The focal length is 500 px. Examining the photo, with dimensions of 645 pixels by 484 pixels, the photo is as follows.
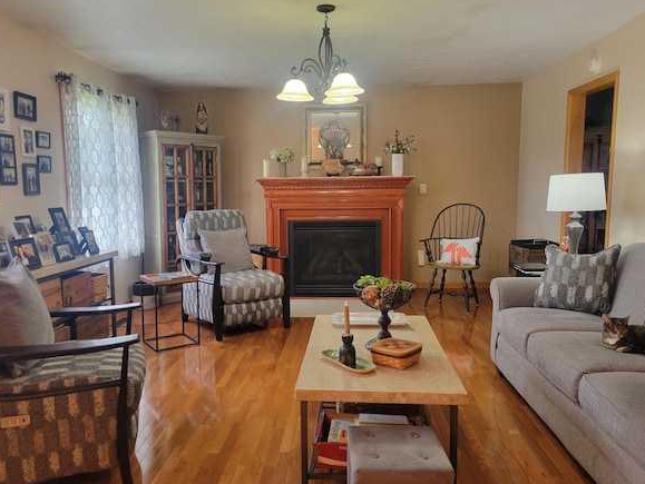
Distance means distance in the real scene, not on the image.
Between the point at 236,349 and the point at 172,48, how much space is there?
2515mm

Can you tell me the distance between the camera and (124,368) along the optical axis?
1937 millimetres

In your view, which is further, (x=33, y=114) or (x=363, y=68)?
(x=363, y=68)

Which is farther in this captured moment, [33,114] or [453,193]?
[453,193]

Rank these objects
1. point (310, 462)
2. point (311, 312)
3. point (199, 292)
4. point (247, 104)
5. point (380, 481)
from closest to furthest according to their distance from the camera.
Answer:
point (380, 481), point (310, 462), point (199, 292), point (311, 312), point (247, 104)

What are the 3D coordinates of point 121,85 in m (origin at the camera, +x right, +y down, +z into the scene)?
(-2.06, -1.61, 5.06)

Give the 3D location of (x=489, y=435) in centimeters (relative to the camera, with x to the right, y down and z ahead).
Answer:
(82, 95, 245)

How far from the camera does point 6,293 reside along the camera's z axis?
6.37 feet

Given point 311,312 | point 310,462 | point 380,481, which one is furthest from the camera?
point 311,312

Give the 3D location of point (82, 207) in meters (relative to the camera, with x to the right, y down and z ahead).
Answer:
(-2.06, -0.30, 4.24)

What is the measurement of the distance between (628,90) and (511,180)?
2315 mm

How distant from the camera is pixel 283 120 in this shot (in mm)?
5873

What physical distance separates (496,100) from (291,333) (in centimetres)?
361

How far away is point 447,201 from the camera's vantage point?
5.87 meters

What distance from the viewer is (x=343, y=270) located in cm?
561

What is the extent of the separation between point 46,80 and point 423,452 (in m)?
3.84

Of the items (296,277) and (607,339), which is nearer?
(607,339)

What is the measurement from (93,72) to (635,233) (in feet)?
15.2

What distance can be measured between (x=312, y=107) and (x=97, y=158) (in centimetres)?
248

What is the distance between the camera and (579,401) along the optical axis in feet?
6.92

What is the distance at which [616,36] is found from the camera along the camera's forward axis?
12.1ft

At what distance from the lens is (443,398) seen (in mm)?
1843

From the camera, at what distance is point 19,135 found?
3.51 meters
